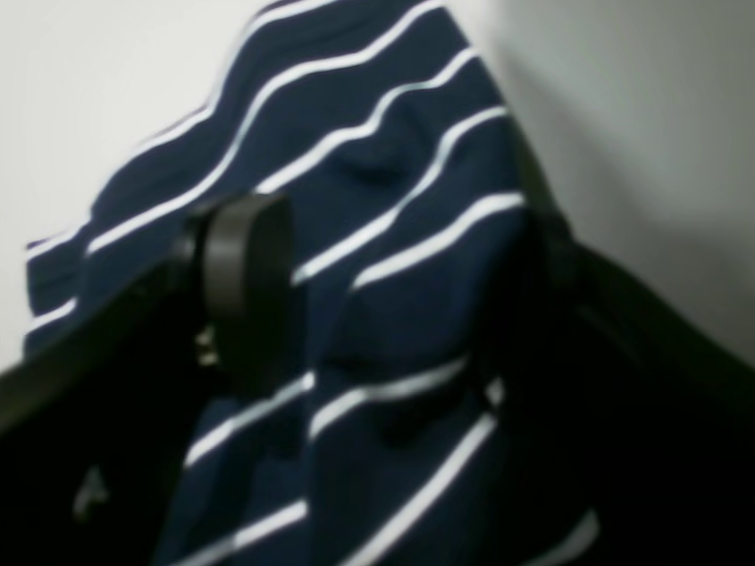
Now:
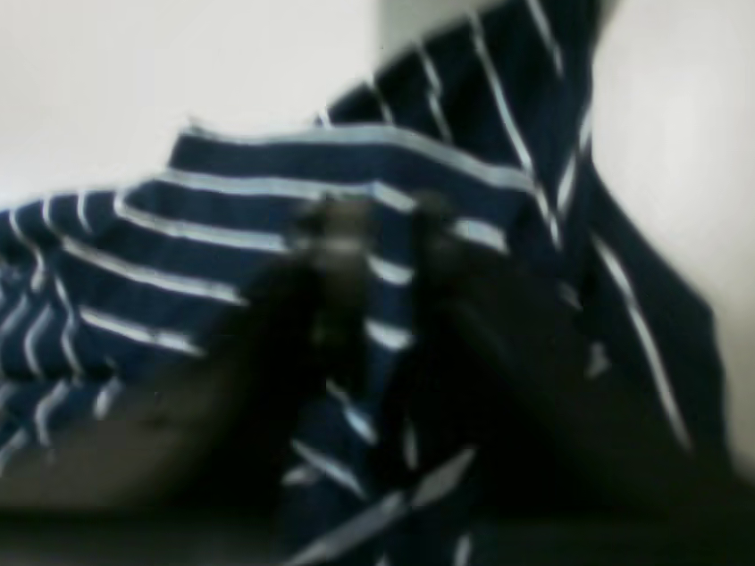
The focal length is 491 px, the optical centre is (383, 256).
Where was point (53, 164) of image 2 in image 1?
out of view
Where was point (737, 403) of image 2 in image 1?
out of view
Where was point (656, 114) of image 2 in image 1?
out of view
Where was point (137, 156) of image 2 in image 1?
out of view
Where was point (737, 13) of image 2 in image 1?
out of view
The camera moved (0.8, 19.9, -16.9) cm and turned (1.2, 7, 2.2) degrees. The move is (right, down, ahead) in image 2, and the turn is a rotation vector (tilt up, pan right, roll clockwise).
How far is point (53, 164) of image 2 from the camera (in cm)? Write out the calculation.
Match in image 1: out of view, so can't triangulate
Depth by eye ≈ 31.8 cm
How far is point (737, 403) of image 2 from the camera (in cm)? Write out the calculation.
Match in image 1: out of view, so can't triangulate
Depth by eye ≈ 16.8 cm
